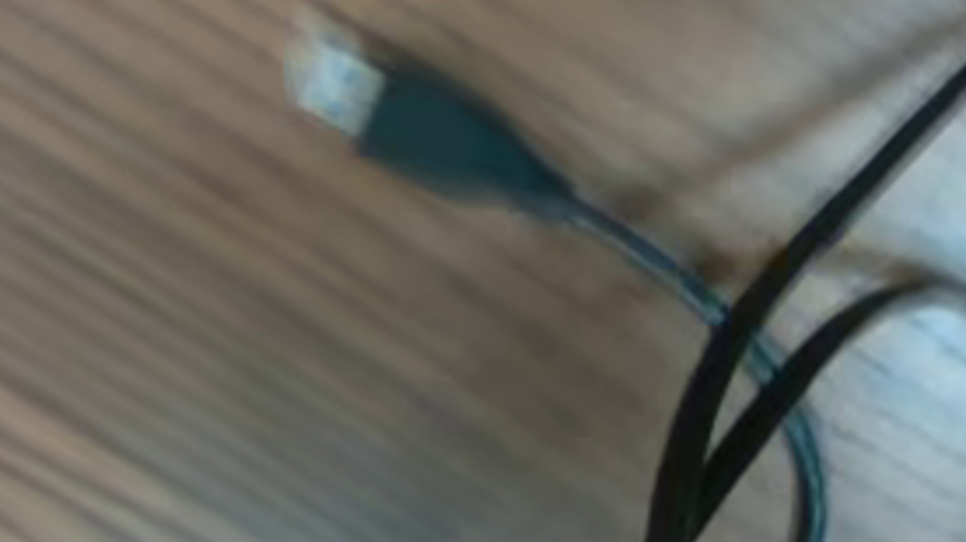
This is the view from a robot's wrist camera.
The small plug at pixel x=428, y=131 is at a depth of 19.1 cm.
